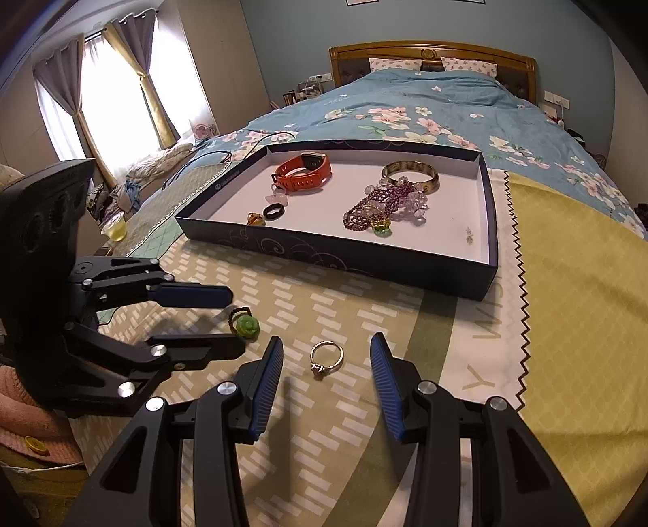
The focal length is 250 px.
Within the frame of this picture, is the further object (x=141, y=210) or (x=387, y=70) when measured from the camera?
(x=387, y=70)

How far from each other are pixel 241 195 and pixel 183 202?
133 mm

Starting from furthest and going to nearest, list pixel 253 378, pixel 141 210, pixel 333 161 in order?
pixel 141 210 → pixel 333 161 → pixel 253 378

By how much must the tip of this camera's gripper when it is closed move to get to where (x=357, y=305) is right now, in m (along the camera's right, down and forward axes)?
(0.019, -0.021, 0.026)

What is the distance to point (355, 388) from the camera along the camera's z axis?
0.121 metres

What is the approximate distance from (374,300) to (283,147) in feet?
0.931

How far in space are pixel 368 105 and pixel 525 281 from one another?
2.751 ft

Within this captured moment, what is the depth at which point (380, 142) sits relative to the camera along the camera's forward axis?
262 mm

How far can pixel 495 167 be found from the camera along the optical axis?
1.257 feet

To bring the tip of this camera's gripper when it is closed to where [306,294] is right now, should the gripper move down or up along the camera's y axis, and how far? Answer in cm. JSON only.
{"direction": "up", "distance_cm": 2.7}

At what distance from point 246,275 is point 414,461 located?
0.173m

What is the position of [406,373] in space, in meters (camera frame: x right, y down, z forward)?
(0.031, 0.036, 0.088)

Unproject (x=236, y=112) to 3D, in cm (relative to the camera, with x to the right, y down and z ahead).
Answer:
(-93.0, -176.2, 206.0)

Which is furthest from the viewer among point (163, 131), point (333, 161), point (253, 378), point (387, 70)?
point (163, 131)

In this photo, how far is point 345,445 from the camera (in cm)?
10.1

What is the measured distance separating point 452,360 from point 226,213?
0.270 metres

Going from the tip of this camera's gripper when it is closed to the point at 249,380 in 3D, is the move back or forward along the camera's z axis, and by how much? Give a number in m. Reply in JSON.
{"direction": "back", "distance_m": 0.043}

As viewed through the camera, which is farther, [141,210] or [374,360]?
[141,210]

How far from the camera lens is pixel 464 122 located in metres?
0.642

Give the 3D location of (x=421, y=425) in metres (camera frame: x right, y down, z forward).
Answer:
(0.030, 0.045, 0.064)

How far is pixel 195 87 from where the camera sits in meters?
1.627

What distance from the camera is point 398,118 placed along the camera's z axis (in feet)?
1.919

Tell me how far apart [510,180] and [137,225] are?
555 millimetres

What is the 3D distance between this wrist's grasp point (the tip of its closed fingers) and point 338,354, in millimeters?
10

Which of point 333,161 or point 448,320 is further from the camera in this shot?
point 333,161

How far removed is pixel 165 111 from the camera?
1628 mm

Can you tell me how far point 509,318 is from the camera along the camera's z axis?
0.123 metres
